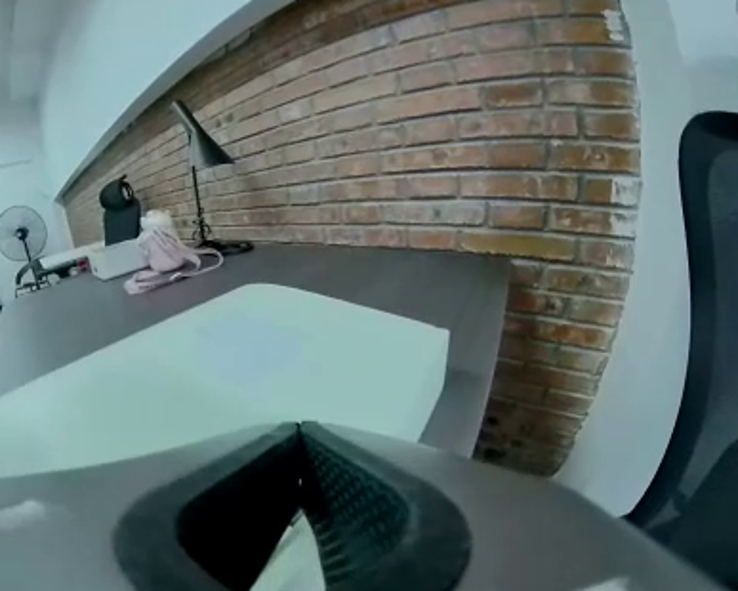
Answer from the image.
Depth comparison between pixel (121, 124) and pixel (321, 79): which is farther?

Pixel (121, 124)

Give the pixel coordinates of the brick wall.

(452, 115)

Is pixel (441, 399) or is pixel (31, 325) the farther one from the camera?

Pixel (31, 325)

